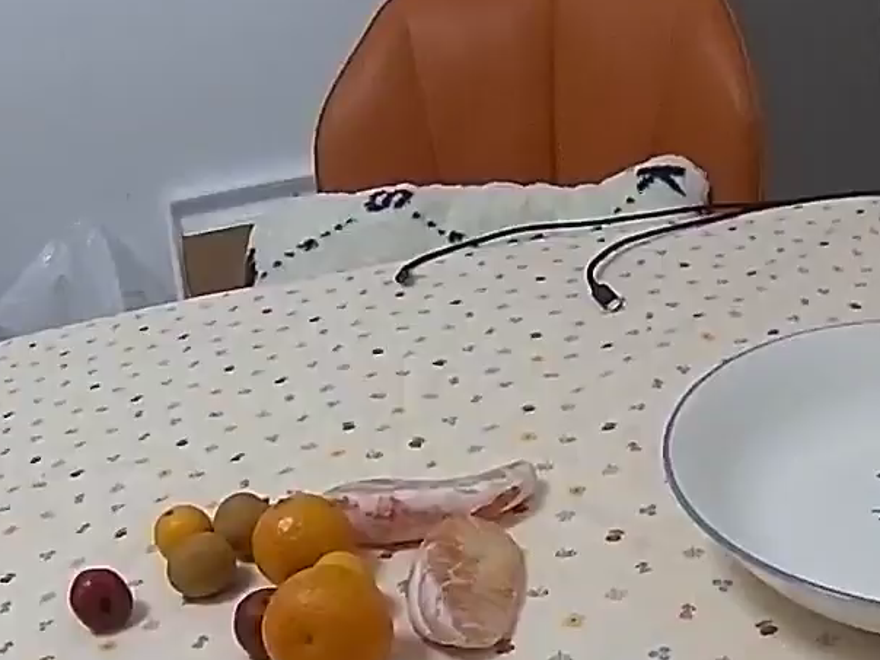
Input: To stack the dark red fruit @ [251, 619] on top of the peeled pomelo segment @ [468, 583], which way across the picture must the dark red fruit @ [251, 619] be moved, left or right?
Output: right
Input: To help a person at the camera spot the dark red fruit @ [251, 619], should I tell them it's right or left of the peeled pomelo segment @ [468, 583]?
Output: left
